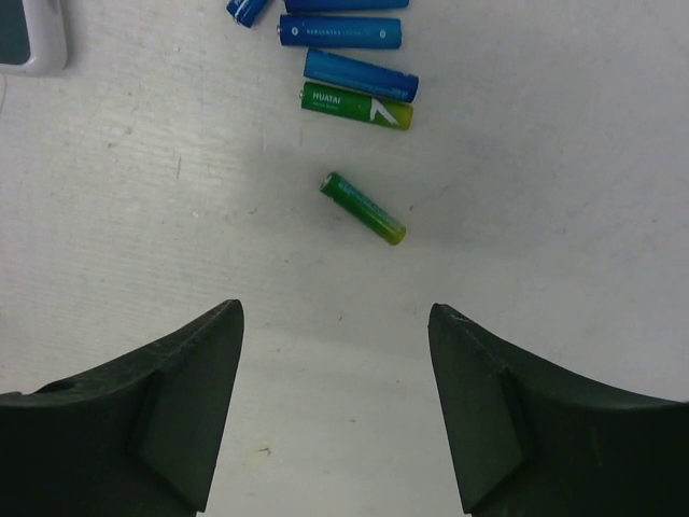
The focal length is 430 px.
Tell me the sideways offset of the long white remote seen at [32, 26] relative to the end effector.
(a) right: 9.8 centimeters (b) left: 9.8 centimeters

(b)

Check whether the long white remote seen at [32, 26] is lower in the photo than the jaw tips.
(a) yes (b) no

(b)

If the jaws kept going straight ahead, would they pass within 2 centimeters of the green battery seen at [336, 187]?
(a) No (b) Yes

(b)

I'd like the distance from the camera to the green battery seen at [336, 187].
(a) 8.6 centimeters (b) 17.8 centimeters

(b)

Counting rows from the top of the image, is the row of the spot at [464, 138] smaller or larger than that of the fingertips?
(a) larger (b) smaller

(b)

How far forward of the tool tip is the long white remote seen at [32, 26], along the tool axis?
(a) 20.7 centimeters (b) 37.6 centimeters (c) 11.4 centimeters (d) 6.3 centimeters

(d)

